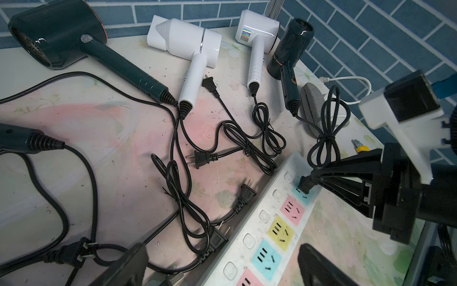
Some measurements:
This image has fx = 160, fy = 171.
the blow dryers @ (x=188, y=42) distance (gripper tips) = 366 mm
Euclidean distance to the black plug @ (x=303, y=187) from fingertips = 214 mm
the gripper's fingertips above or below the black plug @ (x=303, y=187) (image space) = below
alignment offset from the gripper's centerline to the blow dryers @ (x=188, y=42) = 72 mm left; 131 mm up
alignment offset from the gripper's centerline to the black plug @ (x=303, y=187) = 132 mm right; 78 mm down
